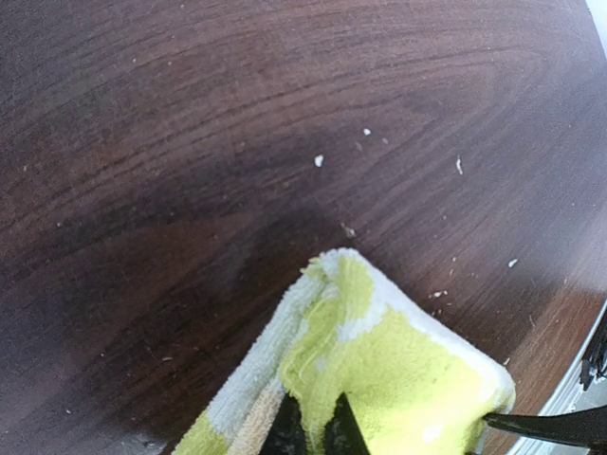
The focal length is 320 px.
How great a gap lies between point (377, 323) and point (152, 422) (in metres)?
0.080

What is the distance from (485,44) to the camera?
0.426 feet

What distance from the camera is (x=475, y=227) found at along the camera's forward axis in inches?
5.24

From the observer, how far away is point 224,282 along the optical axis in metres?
0.091

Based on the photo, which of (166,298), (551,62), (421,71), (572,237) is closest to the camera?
(166,298)

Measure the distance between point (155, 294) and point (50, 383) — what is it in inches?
1.93

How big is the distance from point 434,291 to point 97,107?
0.452 feet

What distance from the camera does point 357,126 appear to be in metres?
0.103

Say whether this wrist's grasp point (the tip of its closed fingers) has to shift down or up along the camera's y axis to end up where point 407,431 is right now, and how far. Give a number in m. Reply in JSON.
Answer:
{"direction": "down", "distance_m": 0.018}

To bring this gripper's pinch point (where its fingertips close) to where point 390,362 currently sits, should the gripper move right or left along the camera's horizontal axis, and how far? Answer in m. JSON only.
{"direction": "right", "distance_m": 0.020}

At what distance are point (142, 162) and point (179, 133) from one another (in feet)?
0.043

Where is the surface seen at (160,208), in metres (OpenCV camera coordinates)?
(-0.042, -0.008, 0.081)

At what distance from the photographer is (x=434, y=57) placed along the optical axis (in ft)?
0.379

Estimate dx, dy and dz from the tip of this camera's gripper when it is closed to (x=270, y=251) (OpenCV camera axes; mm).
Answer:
(-13, -49, 3)

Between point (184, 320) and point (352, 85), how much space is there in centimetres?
9.4

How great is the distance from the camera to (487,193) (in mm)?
135

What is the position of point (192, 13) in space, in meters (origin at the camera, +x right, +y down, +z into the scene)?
(-0.037, -0.069, 0.077)

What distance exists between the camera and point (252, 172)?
0.299 feet

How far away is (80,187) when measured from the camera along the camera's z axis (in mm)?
71

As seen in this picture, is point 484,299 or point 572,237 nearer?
point 484,299

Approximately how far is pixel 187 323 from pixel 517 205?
165 mm

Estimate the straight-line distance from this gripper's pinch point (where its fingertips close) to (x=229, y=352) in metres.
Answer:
0.032

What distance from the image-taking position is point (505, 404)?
0.114m

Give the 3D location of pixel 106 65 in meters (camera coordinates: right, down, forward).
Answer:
(-0.059, -0.049, 0.070)

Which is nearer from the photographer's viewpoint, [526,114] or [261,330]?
[261,330]

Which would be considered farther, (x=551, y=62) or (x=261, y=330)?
(x=551, y=62)

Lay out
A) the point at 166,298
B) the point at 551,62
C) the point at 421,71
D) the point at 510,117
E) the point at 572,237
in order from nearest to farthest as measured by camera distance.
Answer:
1. the point at 166,298
2. the point at 421,71
3. the point at 510,117
4. the point at 551,62
5. the point at 572,237
